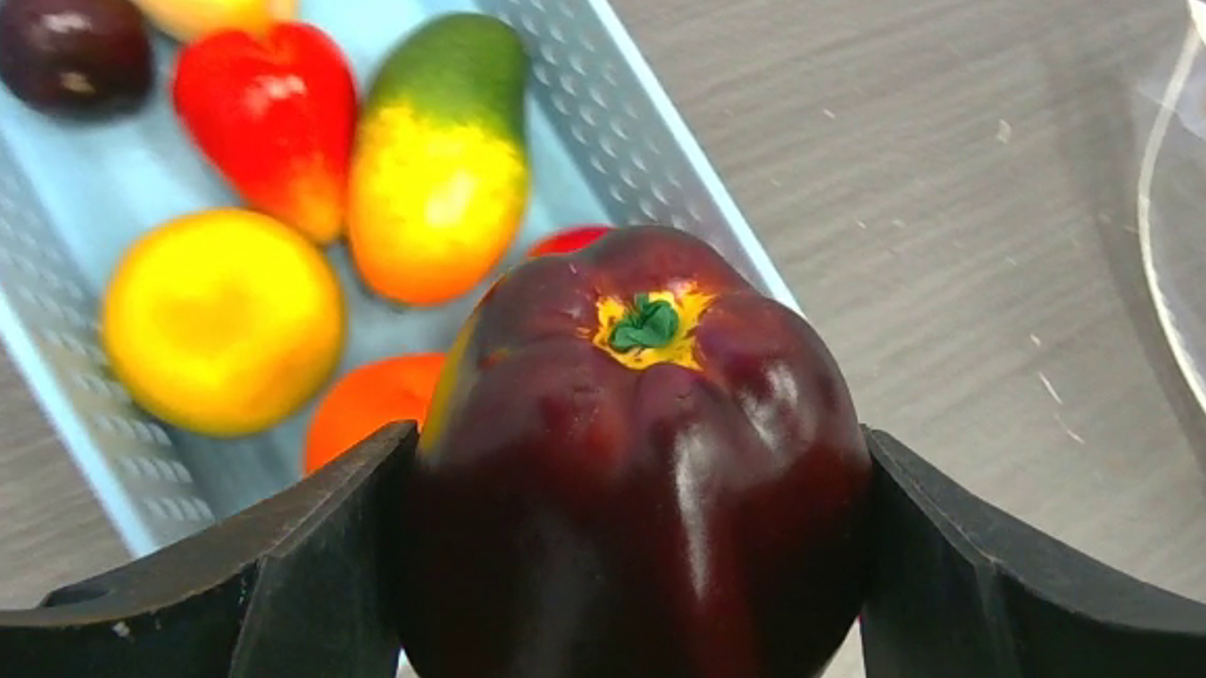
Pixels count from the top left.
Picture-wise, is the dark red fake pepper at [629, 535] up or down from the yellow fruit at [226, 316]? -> Down.
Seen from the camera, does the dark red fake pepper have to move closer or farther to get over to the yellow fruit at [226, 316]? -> Farther.
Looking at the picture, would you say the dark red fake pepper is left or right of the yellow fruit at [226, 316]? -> Right.
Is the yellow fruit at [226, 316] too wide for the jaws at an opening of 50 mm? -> Yes.
